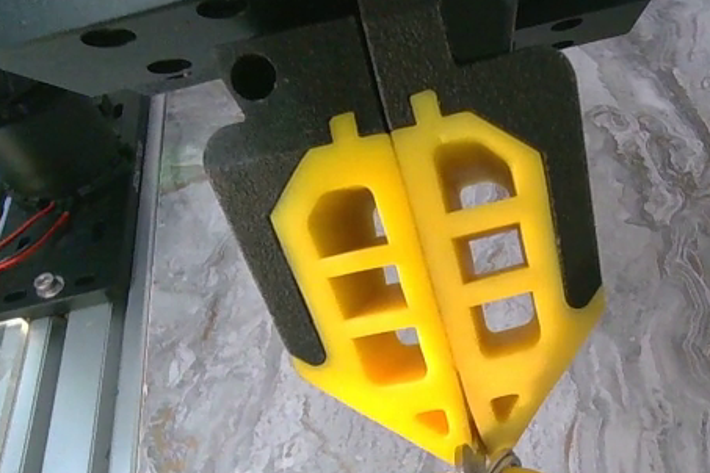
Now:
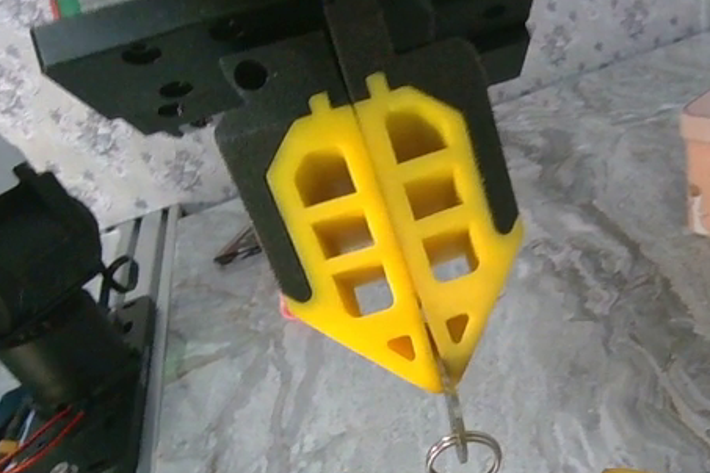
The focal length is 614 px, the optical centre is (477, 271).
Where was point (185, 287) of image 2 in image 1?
hidden
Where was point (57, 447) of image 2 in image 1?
[40, 250]
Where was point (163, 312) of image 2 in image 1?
[159, 99]
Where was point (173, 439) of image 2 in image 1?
[169, 265]
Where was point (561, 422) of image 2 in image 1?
[599, 345]
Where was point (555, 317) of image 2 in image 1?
[609, 213]
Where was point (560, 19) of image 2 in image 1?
out of view
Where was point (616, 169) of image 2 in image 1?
[707, 32]
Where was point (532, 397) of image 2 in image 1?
hidden
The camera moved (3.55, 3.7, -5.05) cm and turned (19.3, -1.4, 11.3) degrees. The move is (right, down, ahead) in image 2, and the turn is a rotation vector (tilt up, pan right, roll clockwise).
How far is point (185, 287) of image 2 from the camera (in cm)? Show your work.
Same point in image 1: hidden, so can't triangulate
Estimated depth ≈ 51.4 cm
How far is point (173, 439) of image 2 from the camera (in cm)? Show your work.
Same point in image 1: (169, 265)
Lens distortion: small
With the camera's turn undone = (169, 265) rotated by (-19.3, 1.4, -11.3) degrees = (192, 542)
Parallax in y = 542 − 439 = 103 px
Pixels from centre = 542 − 271 = 271 px
Depth = (focal length × move down − pixels from centre × move ahead) / parallax = (614 × 3.7 − 271 × (-5.05)) / 103 = (2271.8 − (-1368.55)) / 103 = 3640.35 / 103 = 35.3 cm
